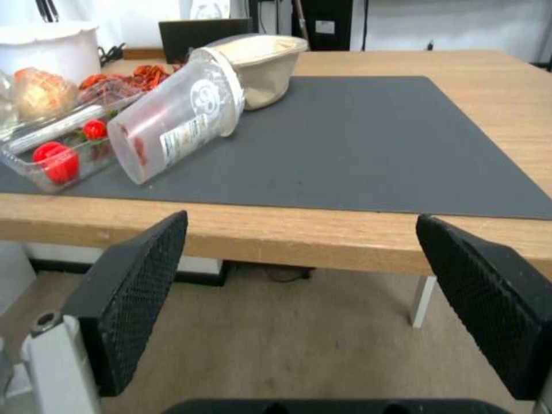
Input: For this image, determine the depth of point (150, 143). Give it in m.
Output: ~0.274 m
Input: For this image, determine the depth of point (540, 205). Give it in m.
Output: ~0.229 m
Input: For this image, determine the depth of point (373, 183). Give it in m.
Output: ~0.272 m
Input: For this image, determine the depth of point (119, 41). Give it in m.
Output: ~0.806 m
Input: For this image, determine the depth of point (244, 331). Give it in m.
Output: ~1.032 m
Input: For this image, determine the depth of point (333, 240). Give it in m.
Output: ~0.219 m
